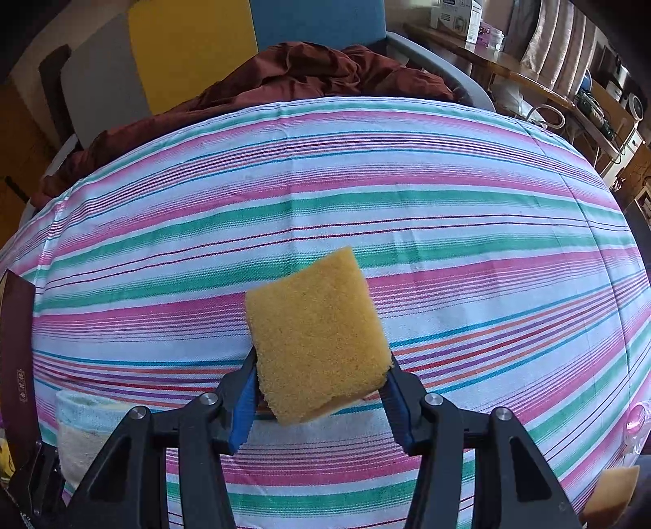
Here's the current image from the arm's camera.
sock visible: no
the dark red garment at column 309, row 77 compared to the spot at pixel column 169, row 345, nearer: the spot at pixel column 169, row 345
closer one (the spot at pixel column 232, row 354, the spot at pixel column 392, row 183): the spot at pixel column 232, row 354
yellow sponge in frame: yes
